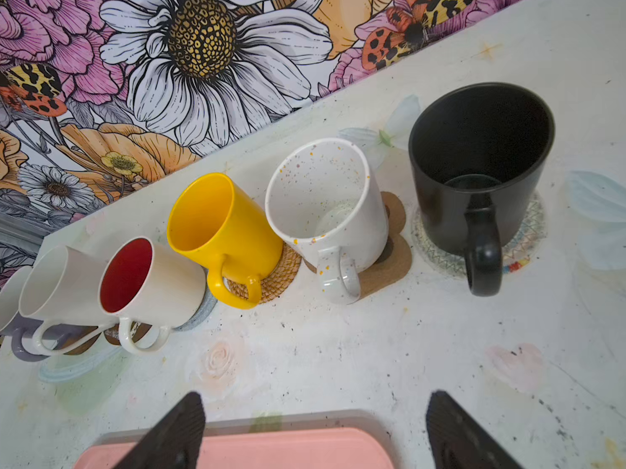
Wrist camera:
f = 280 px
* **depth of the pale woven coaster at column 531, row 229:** 9.1 in
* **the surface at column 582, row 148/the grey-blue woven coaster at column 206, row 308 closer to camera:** the surface at column 582, row 148
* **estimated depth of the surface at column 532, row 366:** 7.8 in
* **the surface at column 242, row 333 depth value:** 12.5 in
